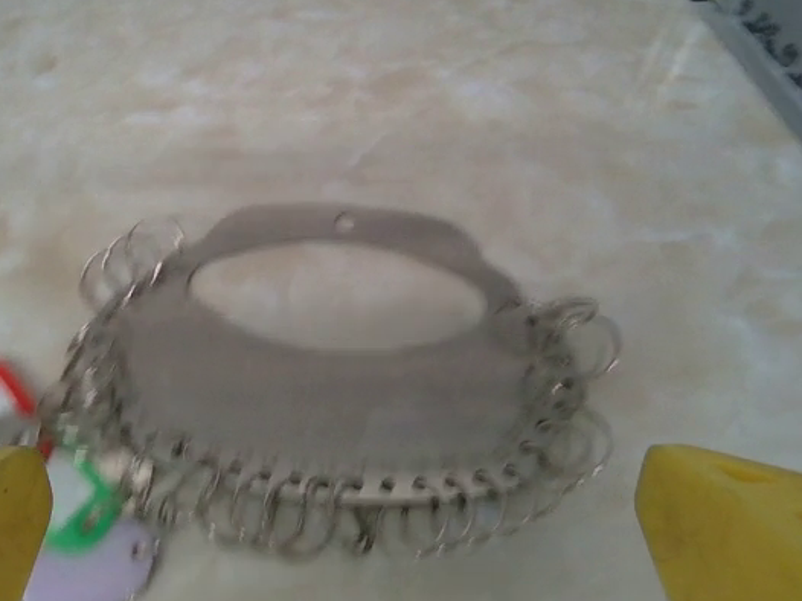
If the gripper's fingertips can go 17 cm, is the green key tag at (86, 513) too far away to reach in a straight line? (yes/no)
no
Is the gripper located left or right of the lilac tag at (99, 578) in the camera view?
right
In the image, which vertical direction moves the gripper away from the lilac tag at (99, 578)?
up
